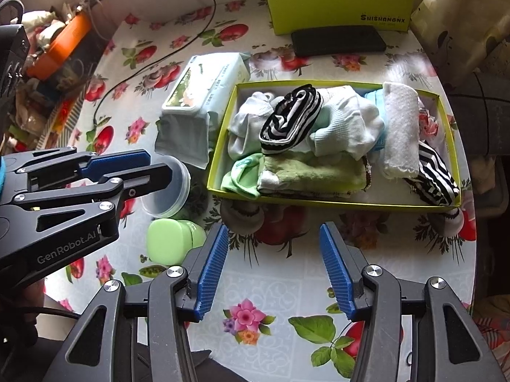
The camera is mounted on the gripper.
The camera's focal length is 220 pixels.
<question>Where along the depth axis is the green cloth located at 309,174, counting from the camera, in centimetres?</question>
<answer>It's about 20.5 centimetres away.</answer>
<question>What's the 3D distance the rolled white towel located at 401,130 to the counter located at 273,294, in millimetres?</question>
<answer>It's about 218 millimetres.</answer>
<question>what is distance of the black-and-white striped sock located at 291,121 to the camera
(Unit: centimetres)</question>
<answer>It's roughly 20.7 centimetres from the lens.</answer>
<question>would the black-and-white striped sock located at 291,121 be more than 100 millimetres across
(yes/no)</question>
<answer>No.</answer>
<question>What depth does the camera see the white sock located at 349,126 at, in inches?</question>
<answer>About 7.7 inches from the camera.</answer>
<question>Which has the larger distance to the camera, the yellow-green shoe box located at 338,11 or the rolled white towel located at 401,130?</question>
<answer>The yellow-green shoe box is further.</answer>
